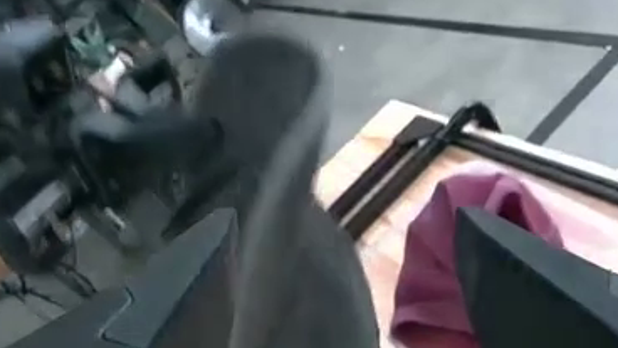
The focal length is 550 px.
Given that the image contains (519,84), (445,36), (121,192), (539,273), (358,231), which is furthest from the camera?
(445,36)

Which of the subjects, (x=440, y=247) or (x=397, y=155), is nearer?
(x=440, y=247)

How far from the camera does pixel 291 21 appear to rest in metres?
4.298

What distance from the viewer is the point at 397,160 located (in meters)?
0.819

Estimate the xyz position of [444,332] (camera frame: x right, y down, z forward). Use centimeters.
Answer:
(11.8, 13.7, 48.4)

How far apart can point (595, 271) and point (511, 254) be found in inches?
0.45

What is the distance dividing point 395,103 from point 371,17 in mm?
2698

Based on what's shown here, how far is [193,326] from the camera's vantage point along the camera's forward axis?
0.253 feet

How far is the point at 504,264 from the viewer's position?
0.279 feet

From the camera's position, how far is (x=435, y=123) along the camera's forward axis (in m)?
0.803

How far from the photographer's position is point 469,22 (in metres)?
2.752

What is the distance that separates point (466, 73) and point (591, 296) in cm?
253.1

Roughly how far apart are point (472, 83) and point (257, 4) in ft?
10.290

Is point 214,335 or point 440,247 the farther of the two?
point 440,247

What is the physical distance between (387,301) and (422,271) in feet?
0.558

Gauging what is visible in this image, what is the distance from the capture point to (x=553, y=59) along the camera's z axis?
217.7cm

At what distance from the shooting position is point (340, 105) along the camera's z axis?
9.527 feet

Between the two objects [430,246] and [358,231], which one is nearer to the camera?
[430,246]

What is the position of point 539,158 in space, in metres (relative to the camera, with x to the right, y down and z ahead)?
(0.281, -0.019, 0.665)

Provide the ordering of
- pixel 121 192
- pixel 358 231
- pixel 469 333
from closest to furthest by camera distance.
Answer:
pixel 121 192 → pixel 469 333 → pixel 358 231

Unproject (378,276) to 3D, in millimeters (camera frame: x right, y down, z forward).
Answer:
(88, 129, 701)

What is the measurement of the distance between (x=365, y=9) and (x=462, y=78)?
1382 millimetres

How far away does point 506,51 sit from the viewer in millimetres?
2401
